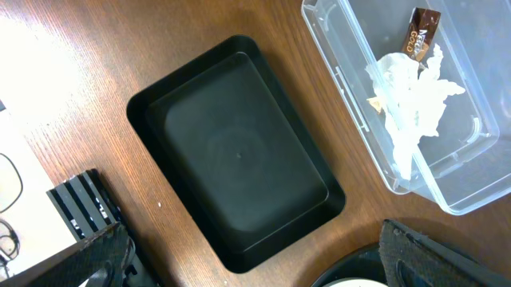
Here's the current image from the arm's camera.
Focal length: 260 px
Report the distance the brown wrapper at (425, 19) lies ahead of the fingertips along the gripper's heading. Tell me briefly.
Looks like 12.8 in.
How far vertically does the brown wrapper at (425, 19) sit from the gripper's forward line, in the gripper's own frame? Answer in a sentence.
Nudge it 2.8 in up.
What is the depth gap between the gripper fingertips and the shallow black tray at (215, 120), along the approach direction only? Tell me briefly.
Approx. 10.6 in.
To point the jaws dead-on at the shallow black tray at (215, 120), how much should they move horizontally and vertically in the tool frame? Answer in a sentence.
The gripper should go 2.2 in left and 2.3 in down.
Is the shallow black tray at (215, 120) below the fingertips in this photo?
Nope.
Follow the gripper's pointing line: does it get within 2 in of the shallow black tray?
Nope.
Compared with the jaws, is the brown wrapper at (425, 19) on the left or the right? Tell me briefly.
Right for the brown wrapper at (425, 19).
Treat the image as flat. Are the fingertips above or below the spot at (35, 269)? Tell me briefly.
The fingertips appear above the spot at (35, 269) in the image.
